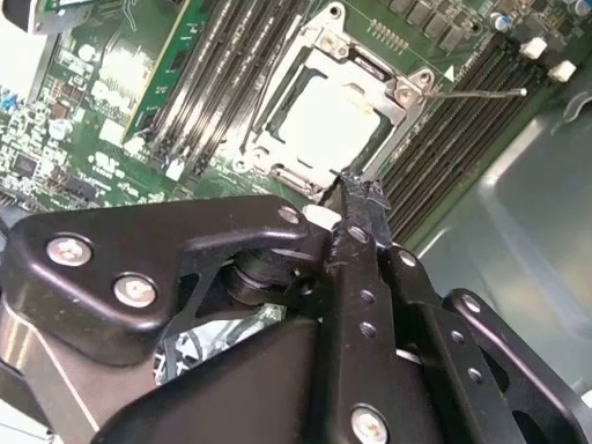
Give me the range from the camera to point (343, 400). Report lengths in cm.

Point (343, 400) sits about 6.3 cm away.

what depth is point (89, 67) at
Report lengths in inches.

Point (89, 67) sits about 9.3 in away.

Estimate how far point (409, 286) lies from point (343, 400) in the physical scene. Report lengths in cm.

The distance is about 5.5 cm.

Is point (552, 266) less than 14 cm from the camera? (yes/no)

no

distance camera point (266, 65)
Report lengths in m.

That's 0.232 m.

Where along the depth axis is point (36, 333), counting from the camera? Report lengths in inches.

The depth is 2.7 in.

